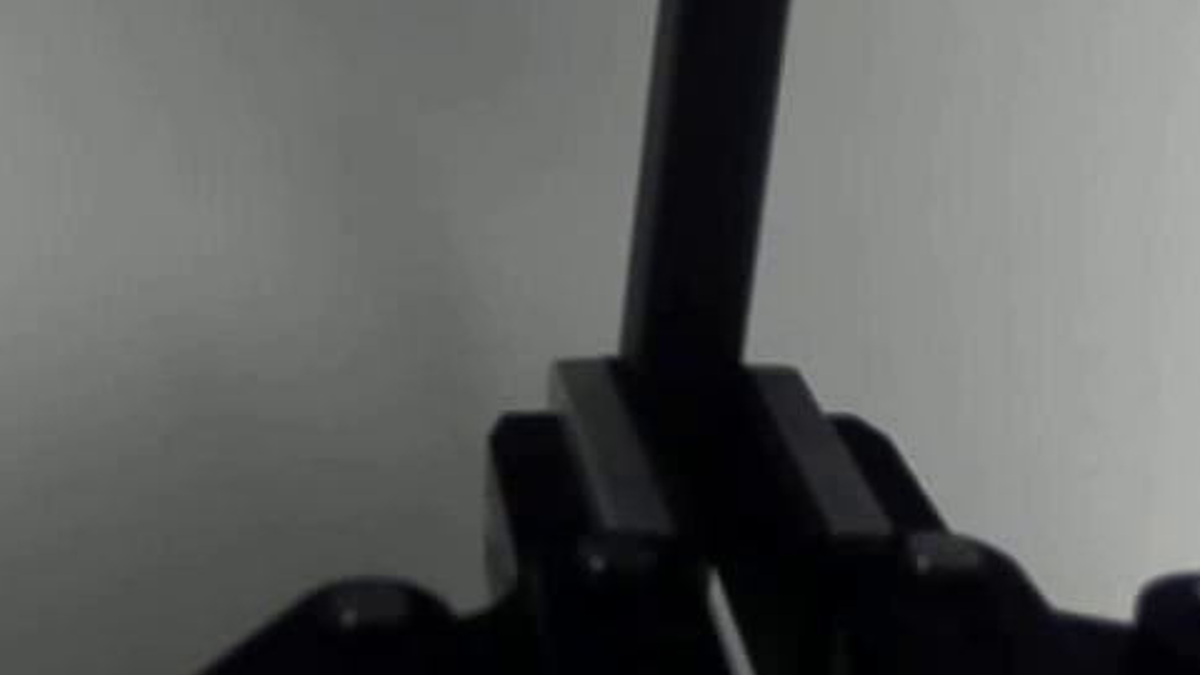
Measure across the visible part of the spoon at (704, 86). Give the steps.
Actual size ≈ 1.1 cm
Edges: (651, 81), (777, 95)
Apparent size = √((777 − 651)² + (95 − 81)²) = 127 px
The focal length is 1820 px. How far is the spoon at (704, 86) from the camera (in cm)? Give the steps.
Depth = focal length × actual size ÷ apparent size = 1820 × 1.1 ÷ 127 = 15.8 cm
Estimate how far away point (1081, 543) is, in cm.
28.2
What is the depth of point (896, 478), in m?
0.147
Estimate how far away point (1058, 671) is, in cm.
11.7
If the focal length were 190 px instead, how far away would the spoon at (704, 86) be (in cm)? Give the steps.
Depth = focal length × actual size ÷ apparent size = 190 × 1.1 ÷ 127 = 1.6 cm
